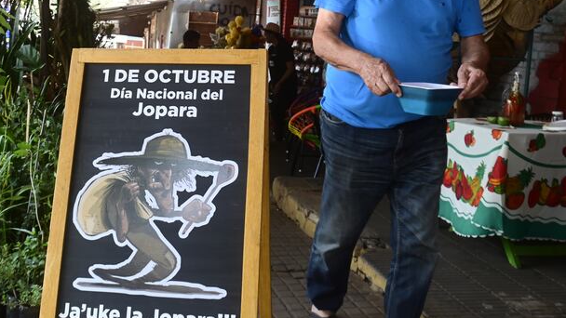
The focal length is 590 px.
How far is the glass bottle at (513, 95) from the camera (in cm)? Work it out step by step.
Edges: (516, 71), (514, 126)
Real size: about 35.0 cm
Size in the image = sqrt((516 - 514)^2 + (126 - 71)^2) = 55 px
Distance from the camera = focal length * real size / size in the image = 590 * 35.0 / 55 = 375.5 cm
